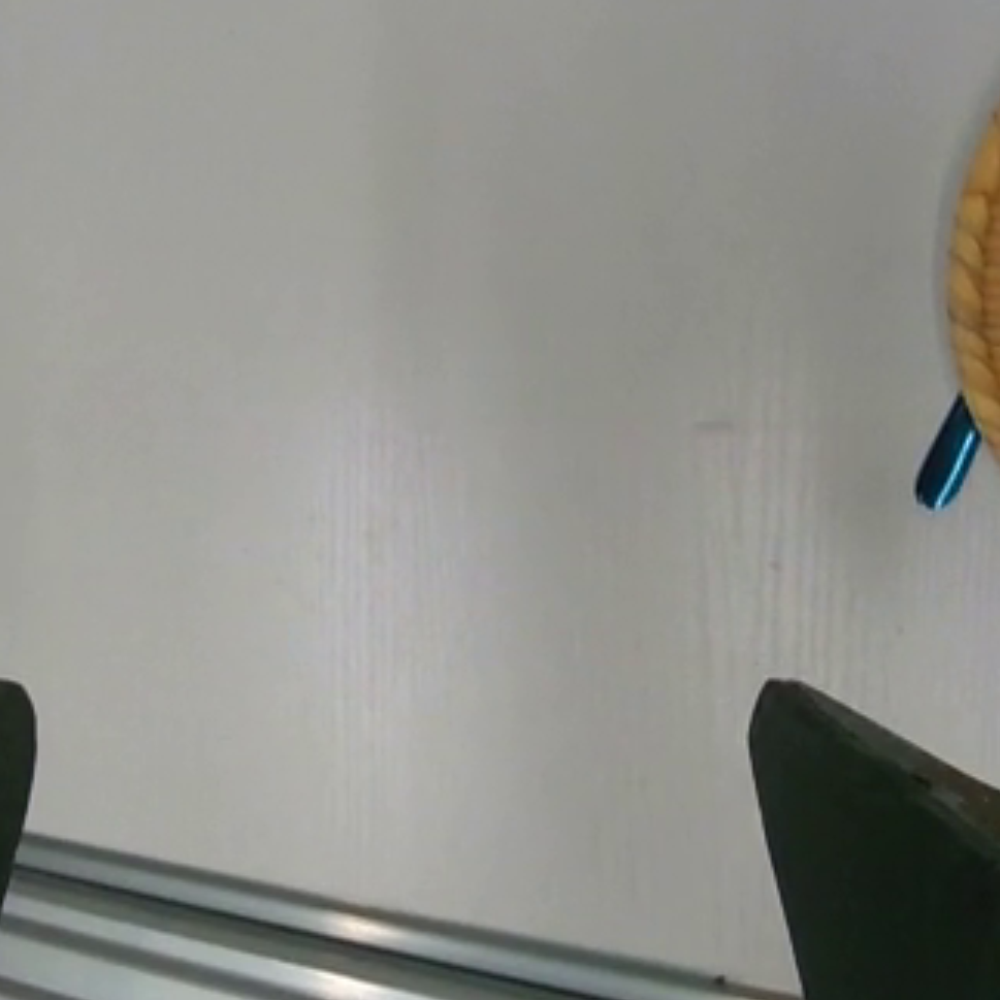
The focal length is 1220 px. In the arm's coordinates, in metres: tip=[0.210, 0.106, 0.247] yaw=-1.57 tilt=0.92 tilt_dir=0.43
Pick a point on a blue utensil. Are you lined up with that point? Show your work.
Blue utensil: pixel (945, 459)
Spot straight below the gripper: (777, 551)
Gap right in the image: about 0.046 m
Gap up in the image: about 0.028 m
Image right, in the arm's axes = (cos(yaw), sin(yaw)) = (cos(-1.57), sin(-1.57)) = (0.001, -1.000)
Image up, in the arm's axes = (-sin(yaw), cos(yaw)) = (1.000, 0.001)
Move = gap right * image right + gap up * image up = 0.046 * (0.001, -1.000) + 0.028 * (1.000, 0.001) = (0.028, -0.046) m
Goal = tip + move = (0.210, 0.106) + (0.028, -0.046) = (0.238, 0.060) m
Length of the move = sqrt(0.028^2 + (-0.046)^2) = 0.054 m
Lined up (within 0.02 m)? 0.054 >= 0.02, so no
